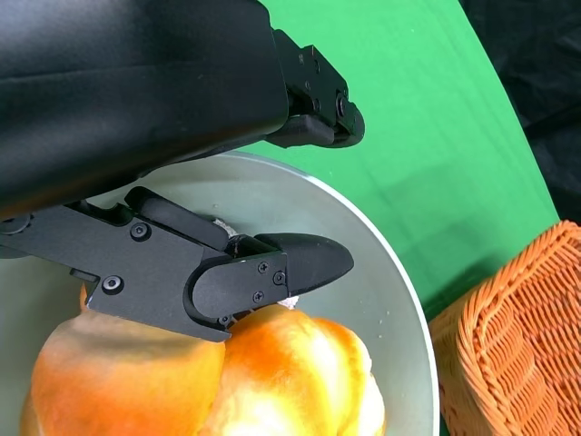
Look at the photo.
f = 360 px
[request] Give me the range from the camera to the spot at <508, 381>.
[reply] Approx. 30.4 cm.
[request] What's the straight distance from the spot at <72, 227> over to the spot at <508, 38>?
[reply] Approx. 82.6 cm.
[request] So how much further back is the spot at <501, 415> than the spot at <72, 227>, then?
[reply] Approx. 11.6 cm.
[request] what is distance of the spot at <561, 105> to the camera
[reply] Approx. 64.7 cm.
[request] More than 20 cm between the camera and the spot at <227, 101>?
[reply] No.
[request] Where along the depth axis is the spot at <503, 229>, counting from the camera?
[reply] Approx. 38.2 cm.
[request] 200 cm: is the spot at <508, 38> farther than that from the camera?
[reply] No.
